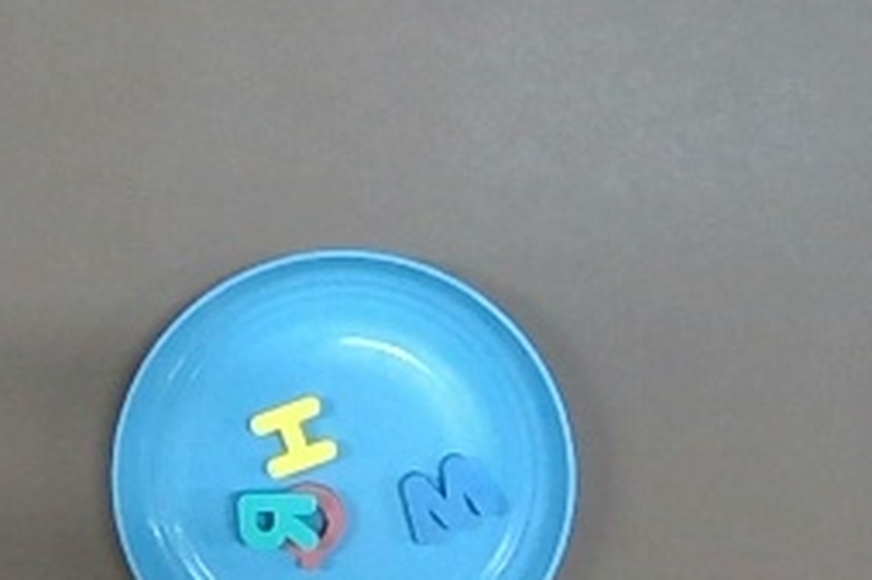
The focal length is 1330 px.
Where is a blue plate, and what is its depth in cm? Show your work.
Position in the image: (341, 465)
Endpoints: (115, 477), (575, 477)
Size in the image = 575 - 115 = 460 px
Actual size: about 19.7 cm
Depth = focal length * actual size / size in the image = 1330 * 19.7 / 460 = 57.0 cm
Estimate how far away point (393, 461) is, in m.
0.583
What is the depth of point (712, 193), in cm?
57.3
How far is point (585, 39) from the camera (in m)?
0.568
